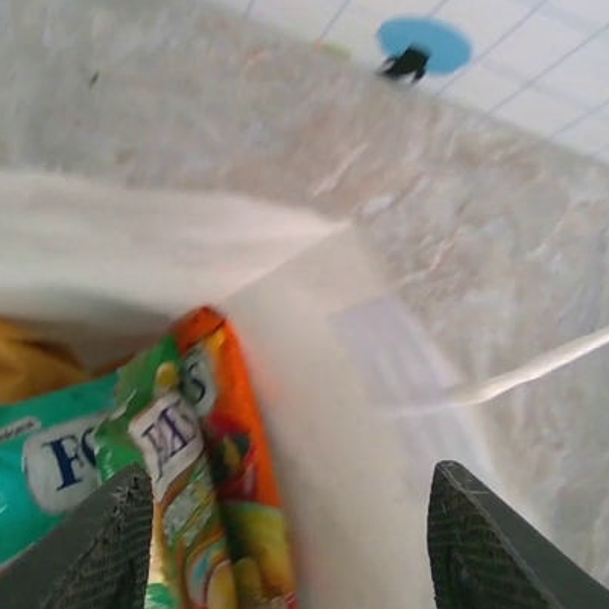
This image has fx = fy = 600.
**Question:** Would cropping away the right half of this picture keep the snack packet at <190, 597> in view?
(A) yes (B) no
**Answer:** (A)

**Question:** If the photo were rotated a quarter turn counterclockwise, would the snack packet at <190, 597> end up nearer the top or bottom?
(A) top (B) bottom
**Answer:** (B)

